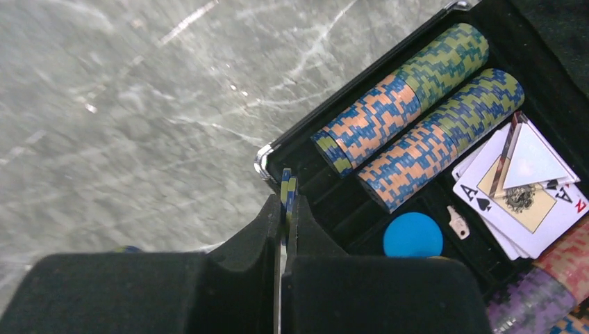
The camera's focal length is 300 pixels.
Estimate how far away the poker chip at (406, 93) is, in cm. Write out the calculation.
True span ≈ 14.6 cm
Opposite edges: (325, 159), (481, 34)
Apparent span = √((481 − 325)² + (159 − 34)²) = 200 px
Depth = focal length × true span ÷ apparent span = 300 × 14.6 ÷ 200 = 21.9 cm
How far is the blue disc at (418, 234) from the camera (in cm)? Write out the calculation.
True span ≈ 4.8 cm
Opposite edges: (384, 234), (442, 234)
Apparent span = 442 − 384 = 58 px
Depth = focal length × true span ÷ apparent span = 300 × 4.8 ÷ 58 = 24.8 cm
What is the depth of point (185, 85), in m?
0.257
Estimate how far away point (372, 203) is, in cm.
24.9
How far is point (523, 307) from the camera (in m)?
0.220
